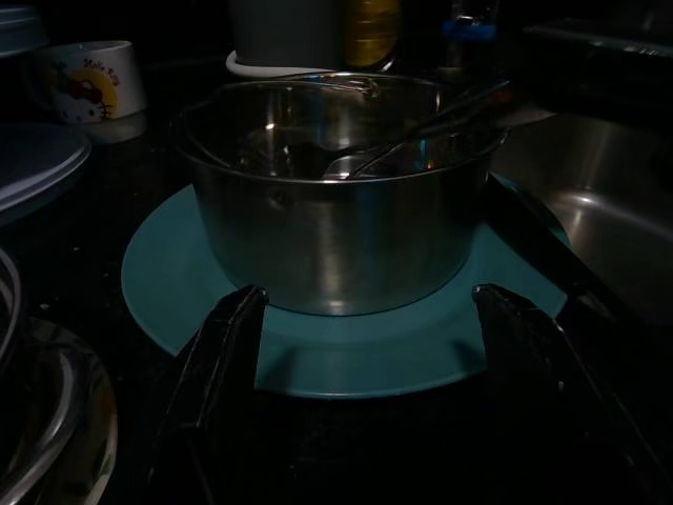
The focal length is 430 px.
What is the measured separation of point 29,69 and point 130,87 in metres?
0.078

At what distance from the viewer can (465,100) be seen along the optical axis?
0.175 metres

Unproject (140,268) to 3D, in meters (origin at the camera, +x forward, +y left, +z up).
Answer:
(0.204, 0.096, -0.009)

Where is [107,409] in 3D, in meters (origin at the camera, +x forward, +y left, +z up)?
(0.145, 0.079, -0.054)

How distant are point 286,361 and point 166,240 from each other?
0.108m

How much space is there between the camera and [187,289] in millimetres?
193

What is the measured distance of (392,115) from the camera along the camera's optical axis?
244 mm

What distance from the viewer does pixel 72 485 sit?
0.402 feet

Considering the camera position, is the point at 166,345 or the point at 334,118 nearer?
the point at 166,345

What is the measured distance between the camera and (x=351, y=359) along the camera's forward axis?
16.1 centimetres

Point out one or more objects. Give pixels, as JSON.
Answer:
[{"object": "utensil handle", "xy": [442, 115]}]

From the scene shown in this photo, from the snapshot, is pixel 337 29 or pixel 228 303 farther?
pixel 337 29

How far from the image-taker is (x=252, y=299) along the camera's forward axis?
0.329ft

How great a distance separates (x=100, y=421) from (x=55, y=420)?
0.024m

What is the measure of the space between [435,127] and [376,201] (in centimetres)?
6.0

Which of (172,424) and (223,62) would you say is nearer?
(172,424)

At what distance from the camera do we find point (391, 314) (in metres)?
0.188

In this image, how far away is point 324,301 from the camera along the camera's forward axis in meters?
0.182
